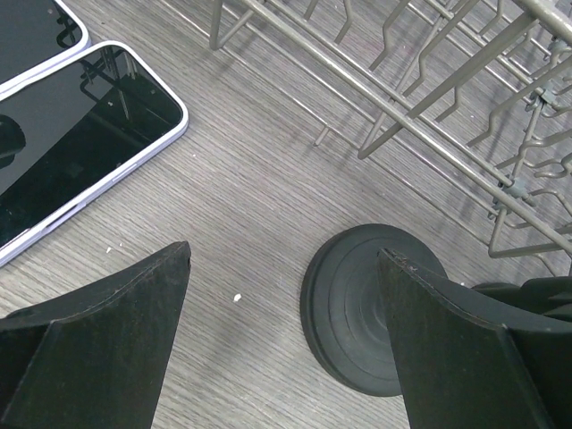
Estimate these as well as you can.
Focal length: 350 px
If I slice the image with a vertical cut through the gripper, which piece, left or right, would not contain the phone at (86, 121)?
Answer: Right.
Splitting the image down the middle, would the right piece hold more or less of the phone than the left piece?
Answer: Less.
